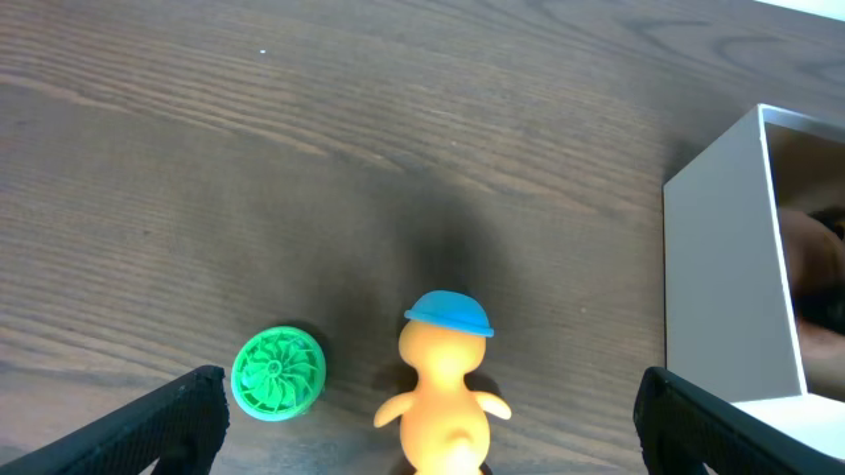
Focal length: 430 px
Question: Was the camera aimed too far right to have the green ribbed disc centred?
Answer: yes

Question: For an arm entering from the right edge of the camera's view, which of the green ribbed disc or the duck is first in line?
Answer: the duck

